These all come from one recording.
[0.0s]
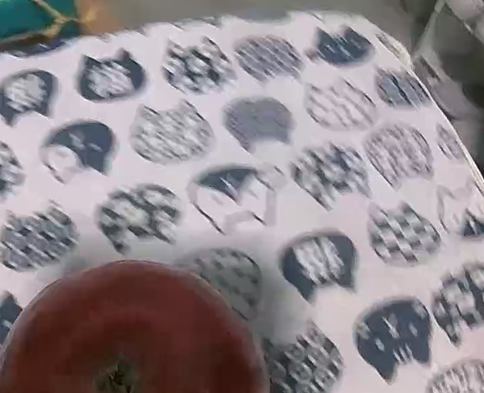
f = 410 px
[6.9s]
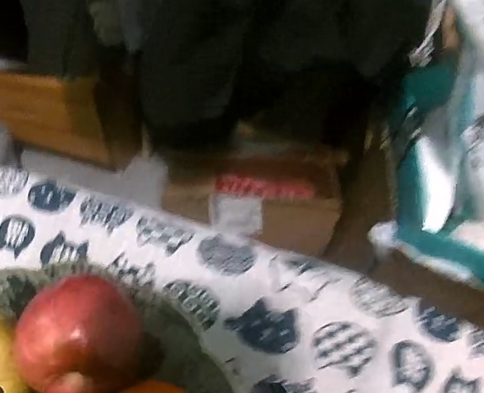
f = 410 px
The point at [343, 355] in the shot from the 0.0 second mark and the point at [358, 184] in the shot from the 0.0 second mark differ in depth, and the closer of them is the point at [343, 355] in the shot from the 0.0 second mark.
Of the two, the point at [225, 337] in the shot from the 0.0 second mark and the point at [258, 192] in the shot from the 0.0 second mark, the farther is the point at [258, 192] in the shot from the 0.0 second mark.
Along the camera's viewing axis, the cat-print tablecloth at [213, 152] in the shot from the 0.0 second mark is 22.2 centimeters out.
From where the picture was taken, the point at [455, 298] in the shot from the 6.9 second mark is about 38.9 centimeters away.
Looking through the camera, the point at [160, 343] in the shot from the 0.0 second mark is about 7.9 centimeters away.
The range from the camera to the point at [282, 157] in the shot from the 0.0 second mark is 22.5 centimeters.
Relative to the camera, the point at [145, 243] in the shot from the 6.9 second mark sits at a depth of 28.1 centimeters.
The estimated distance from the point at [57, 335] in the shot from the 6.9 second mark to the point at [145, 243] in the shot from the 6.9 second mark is 11.3 centimeters.
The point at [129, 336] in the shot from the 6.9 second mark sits 19.2 centimeters from the camera.
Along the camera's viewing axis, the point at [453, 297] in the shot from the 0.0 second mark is 18.5 centimeters out.
